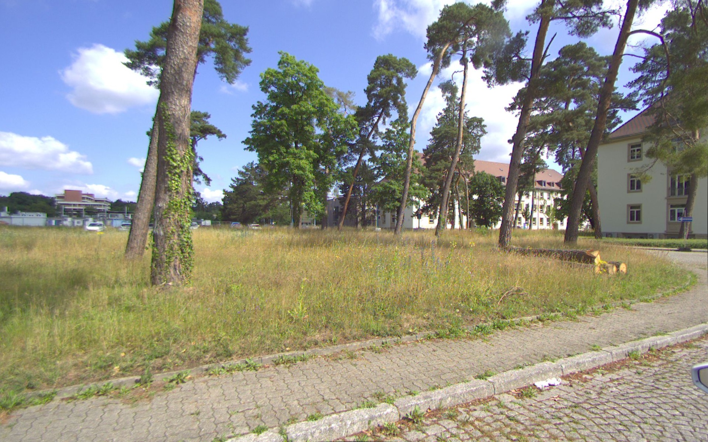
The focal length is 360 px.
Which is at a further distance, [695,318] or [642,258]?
[642,258]

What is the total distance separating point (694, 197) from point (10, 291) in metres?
51.6

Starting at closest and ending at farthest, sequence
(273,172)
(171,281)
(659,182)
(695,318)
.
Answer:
(171,281) → (695,318) → (273,172) → (659,182)

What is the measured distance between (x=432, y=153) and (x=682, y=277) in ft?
162

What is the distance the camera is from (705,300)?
7.17 m

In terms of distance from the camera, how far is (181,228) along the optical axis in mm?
5958

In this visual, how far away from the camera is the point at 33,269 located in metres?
7.25

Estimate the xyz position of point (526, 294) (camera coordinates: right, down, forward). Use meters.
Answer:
(3.00, 1.21, 6.41)

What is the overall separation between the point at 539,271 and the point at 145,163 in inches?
399

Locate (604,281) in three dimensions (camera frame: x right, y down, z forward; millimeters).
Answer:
(5282, 1177, 7723)

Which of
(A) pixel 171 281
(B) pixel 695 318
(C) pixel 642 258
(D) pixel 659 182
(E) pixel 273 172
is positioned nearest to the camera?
(A) pixel 171 281

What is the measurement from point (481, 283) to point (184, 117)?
572cm

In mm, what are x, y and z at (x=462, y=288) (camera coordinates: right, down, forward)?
(1835, 1081, 6316)

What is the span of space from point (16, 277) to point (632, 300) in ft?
37.8

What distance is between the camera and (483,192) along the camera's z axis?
7241 centimetres

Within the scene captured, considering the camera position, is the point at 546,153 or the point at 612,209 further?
the point at 546,153

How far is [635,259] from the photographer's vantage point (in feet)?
36.6

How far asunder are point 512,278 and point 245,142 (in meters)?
38.4

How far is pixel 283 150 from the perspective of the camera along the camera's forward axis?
38650 millimetres

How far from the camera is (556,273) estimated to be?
7.81 meters

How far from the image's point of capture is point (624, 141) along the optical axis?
1708 inches

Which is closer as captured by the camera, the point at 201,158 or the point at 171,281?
the point at 171,281

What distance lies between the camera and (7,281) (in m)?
6.10
